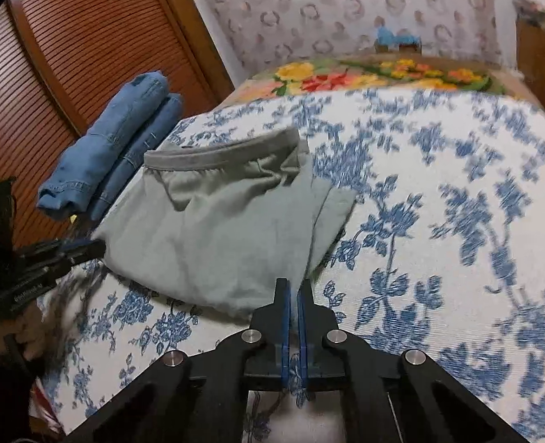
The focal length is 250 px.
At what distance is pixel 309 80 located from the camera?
39.58 inches

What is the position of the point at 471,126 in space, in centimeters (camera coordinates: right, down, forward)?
(17.6, -8.6, 17.1)

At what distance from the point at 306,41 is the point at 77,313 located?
200.0 centimetres

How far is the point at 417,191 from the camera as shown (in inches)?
6.06

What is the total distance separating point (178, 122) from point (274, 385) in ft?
1.469

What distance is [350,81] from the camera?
89.2cm

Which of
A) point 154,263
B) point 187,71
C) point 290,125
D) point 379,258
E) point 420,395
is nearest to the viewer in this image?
point 420,395

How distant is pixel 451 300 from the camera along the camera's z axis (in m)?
0.105

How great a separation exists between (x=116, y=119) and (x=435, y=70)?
1136 mm

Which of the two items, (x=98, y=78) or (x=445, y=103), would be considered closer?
(x=445, y=103)

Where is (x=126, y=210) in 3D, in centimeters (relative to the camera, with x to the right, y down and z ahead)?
(-15.1, -1.1, 23.8)

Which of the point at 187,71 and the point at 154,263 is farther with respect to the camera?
the point at 187,71

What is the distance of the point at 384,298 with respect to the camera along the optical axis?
0.400 ft

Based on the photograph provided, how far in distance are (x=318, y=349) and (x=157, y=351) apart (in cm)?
12.7

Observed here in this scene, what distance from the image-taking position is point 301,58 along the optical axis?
1682mm

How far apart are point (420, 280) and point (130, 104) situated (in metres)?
0.427

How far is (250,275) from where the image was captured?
147 mm

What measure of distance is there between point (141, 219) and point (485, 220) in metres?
0.276

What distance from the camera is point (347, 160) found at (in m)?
0.197

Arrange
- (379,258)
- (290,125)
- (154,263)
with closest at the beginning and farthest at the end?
(379,258) → (154,263) → (290,125)

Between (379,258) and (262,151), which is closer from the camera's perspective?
(379,258)

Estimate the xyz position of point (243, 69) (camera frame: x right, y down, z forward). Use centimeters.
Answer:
(-26.8, -127.8, 191.9)

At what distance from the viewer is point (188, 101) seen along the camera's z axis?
1.108 metres
